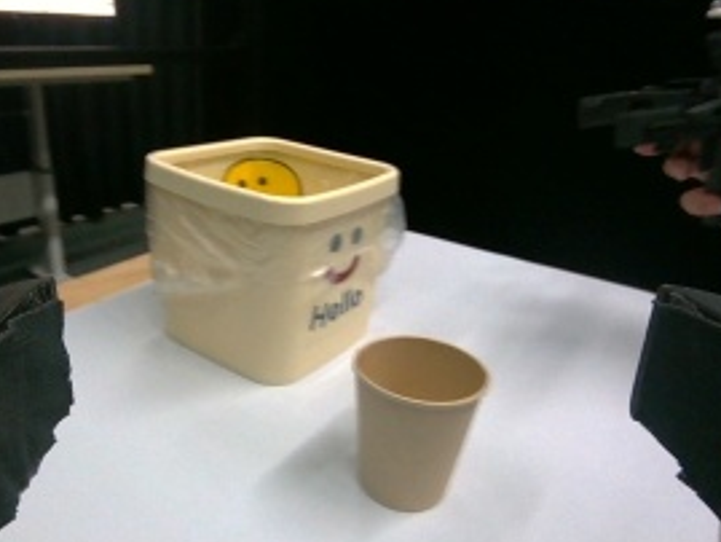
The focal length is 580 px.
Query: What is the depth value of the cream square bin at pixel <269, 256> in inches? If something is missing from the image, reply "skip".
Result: 15.4
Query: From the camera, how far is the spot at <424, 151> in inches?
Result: 41.3
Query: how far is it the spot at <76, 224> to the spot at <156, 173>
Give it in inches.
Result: 92.2
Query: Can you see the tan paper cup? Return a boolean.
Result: True
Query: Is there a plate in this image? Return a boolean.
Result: False
